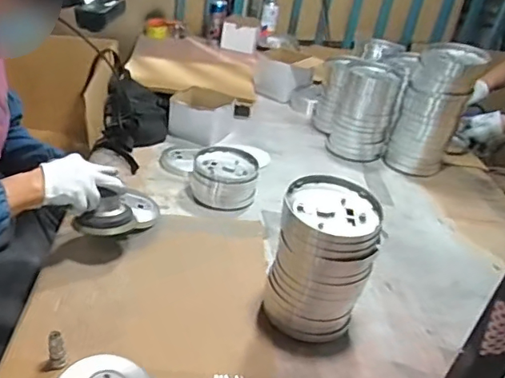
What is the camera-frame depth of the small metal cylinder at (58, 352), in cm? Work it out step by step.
Edge pixels: (56, 330), (57, 369)
Physical size across the line of sight ≈ 5.4 cm
Size in the image = √((57 - 56)² + (369 - 330)²) = 39 px
Focal length ≈ 520 px
Depth = focal length × physical size / size in the image = 520 × 5.4 / 39 = 72.0 cm
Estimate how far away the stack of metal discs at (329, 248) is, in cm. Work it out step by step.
Edge pixels: (340, 177), (307, 342)
Physical size across the line of sight ≈ 25.6 cm
Size in the image = √((340 - 307)² + (342 - 177)²) = 168 px
Depth = focal length × physical size / size in the image = 520 × 25.6 / 168 = 79.2 cm
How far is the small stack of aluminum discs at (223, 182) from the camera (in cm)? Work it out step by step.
Edge pixels: (188, 175), (259, 175)
Physical size across the line of sight ≈ 15.4 cm
Size in the image = 259 - 188 = 71 px
Depth = focal length × physical size / size in the image = 520 × 15.4 / 71 = 112.8 cm
